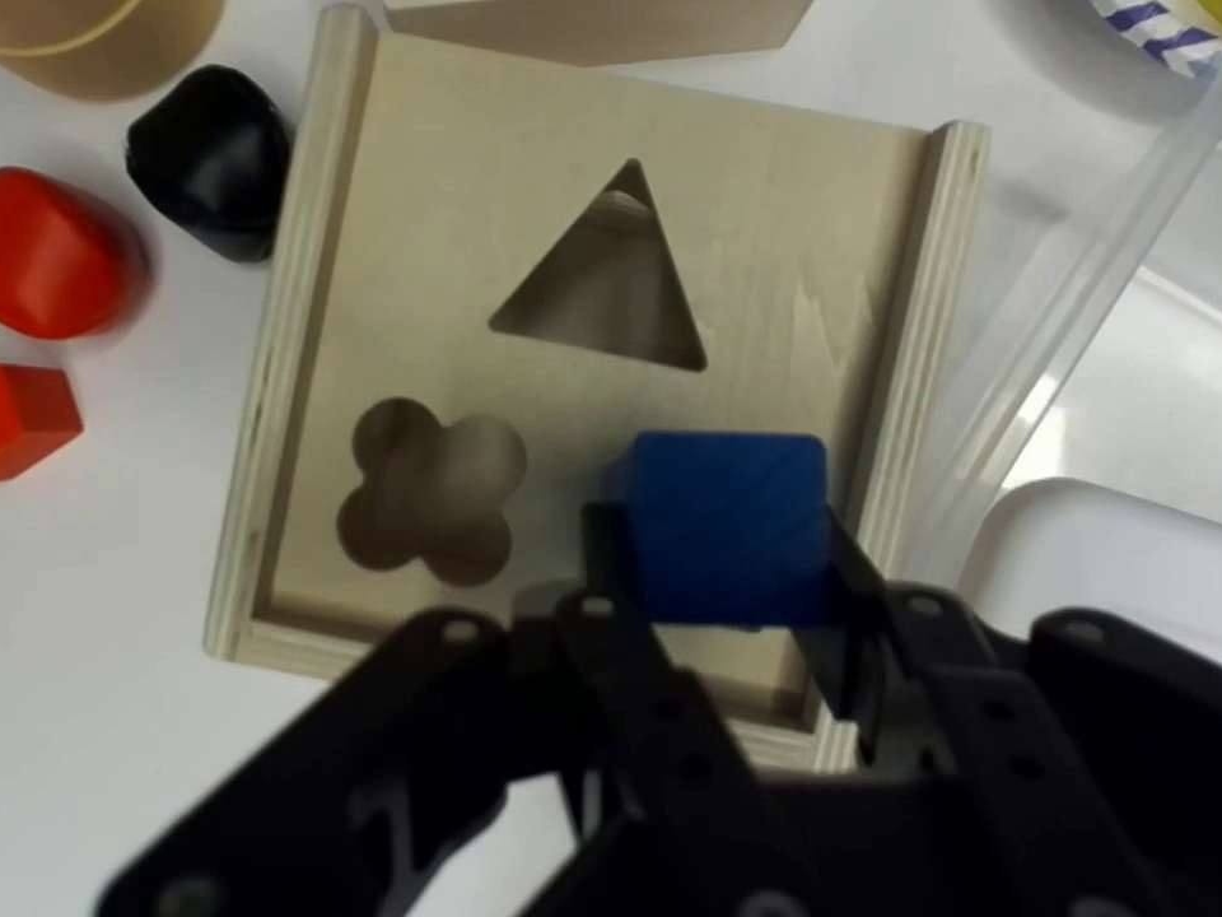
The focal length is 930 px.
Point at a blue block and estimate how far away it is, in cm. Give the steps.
Pixel: (721, 492)
Edges: (628, 529), (828, 532)
Size in the image = sqrt((828 - 628)^2 + (532 - 529)^2) = 200 px
Real size: about 3.2 cm
Distance from the camera = focal length * real size / size in the image = 930 * 3.2 / 200 = 14.9 cm
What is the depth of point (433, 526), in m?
0.20
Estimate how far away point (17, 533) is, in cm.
33.9
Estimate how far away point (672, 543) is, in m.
0.14
